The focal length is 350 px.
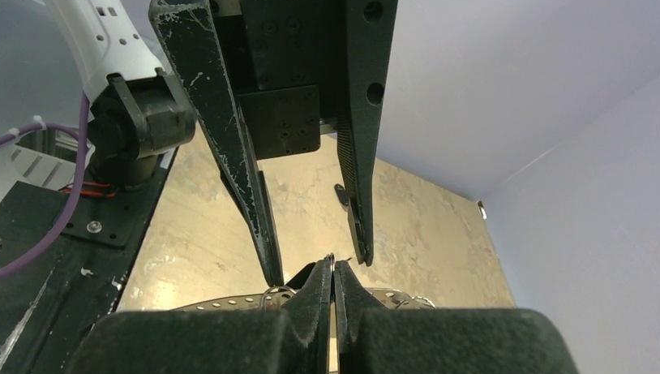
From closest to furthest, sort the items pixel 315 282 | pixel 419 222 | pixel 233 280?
pixel 315 282, pixel 233 280, pixel 419 222

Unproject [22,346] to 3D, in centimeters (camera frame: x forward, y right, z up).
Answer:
(29.7, -25.9, -13.4)

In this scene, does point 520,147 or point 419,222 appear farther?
point 520,147

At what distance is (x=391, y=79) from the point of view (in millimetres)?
676

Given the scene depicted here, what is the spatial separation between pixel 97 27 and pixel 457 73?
577mm

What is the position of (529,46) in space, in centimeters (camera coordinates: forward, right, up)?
(63.4, 36.4, 25.6)

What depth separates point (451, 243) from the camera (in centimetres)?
73.5

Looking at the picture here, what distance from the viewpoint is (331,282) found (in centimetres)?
11.0

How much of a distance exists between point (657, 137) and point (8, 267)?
3.104 ft

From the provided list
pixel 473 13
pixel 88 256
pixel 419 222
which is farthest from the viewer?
pixel 419 222

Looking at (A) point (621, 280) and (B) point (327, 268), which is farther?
(A) point (621, 280)

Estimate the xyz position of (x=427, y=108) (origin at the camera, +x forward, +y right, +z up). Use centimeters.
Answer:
(72.7, 20.2, 16.3)

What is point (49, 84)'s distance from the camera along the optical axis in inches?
17.97

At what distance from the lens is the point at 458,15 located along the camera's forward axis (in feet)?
1.95

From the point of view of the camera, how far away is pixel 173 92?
0.36 meters

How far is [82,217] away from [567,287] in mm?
813

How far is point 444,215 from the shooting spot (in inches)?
31.05

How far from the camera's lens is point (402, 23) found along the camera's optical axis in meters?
0.60

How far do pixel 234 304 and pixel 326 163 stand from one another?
0.33m

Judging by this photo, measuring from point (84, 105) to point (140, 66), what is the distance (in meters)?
0.07

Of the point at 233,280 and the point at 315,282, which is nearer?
the point at 315,282

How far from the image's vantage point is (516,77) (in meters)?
0.68

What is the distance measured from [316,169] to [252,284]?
0.27 metres
